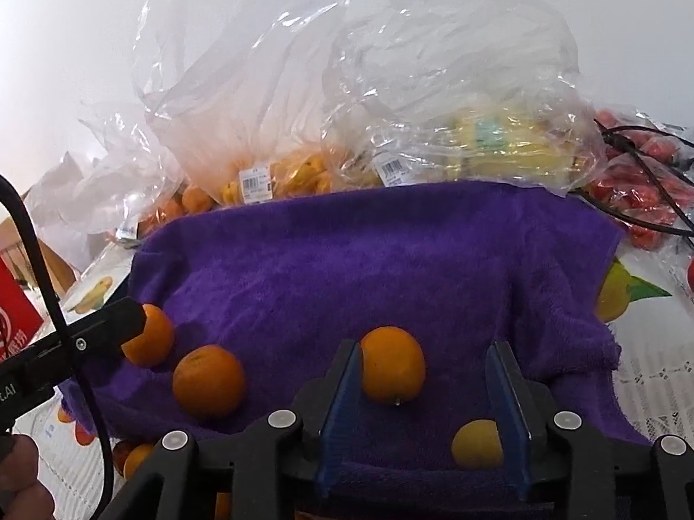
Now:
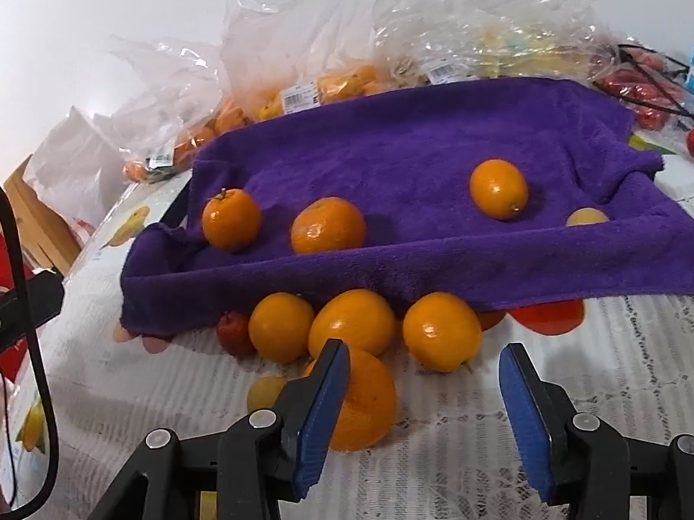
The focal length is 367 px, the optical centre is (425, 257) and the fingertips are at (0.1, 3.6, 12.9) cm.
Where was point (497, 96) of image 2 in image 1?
[450, 205]
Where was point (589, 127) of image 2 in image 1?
[539, 274]
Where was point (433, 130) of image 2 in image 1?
[371, 245]
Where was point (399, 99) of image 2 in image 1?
[340, 204]
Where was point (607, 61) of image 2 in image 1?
[588, 163]
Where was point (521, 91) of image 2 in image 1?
[479, 200]
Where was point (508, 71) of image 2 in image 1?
[468, 172]
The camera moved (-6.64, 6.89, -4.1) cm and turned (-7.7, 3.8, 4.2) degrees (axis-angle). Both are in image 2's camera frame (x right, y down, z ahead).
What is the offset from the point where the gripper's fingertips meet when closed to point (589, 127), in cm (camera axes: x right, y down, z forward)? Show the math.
Match in image 1: (539, 274)
Lens distortion: too large to triangulate
Depth by eye ≈ 22.0 cm
Right of the camera ≈ 11.1 cm
Down from the camera ≈ -8.9 cm
From the fingertips = (right, down, depth) − fingertips = (11.1, -8.9, 22.0) − (0.1, 3.6, 12.9) = (11.0, -12.5, 9.1) cm
If I closed now, would that point be between the fingertips? no
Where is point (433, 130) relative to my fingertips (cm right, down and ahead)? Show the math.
Match in image 1: (371, 245)
Lens distortion: small
Corrected for the turn = (371, 245) rotated by (7.7, -3.8, -4.2) degrees = (342, 200)
Parallax in x = 342 − 433 = -91 px
Pixels from centre = 342 − 425 = -83 px
Depth = (focal length × move right − pixels from centre × move ahead) / parallax = (367 × (-6.64) − (-83) × (-4.1)) / (-91) = (-2436.88 − 340.3) / (-91) = -2777.18 / (-91) = 30.5 cm
Right of the camera ≈ 0.7 cm
Down from the camera ≈ -11.1 cm
From the fingertips = (right, down, depth) − fingertips = (0.7, -11.1, 30.5) − (0.1, 3.6, 12.9) = (0.6, -14.7, 17.6) cm
If I closed now, would that point be between the fingertips? no
